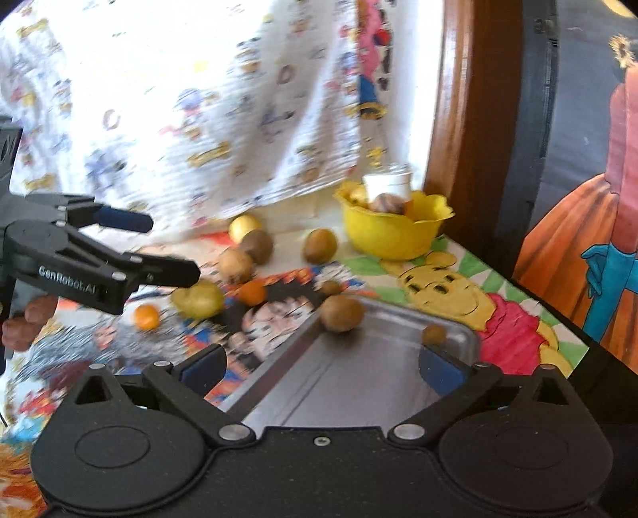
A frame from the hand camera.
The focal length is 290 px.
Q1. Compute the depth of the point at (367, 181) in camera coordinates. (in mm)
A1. approx. 472 millimeters

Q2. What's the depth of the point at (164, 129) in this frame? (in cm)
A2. approx. 35.2 centimeters

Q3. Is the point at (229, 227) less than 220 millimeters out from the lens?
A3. nope

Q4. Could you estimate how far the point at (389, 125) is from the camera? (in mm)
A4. approx. 556 millimeters

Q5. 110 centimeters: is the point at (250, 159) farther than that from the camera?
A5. nope

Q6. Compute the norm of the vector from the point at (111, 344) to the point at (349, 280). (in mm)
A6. approx. 340 millimeters

